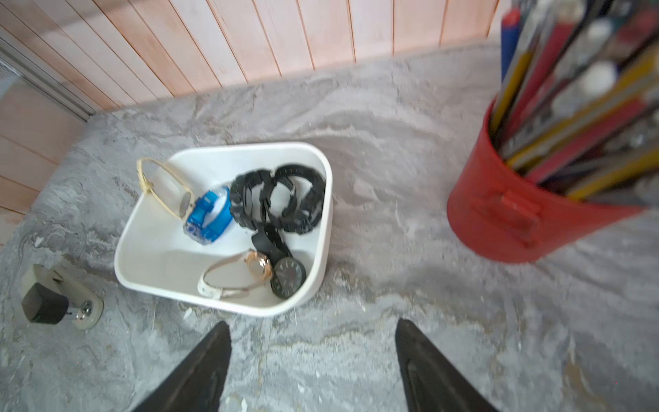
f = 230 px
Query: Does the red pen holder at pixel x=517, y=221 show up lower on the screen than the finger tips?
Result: No.
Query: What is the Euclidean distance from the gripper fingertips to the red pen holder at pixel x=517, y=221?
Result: 14.5 cm.
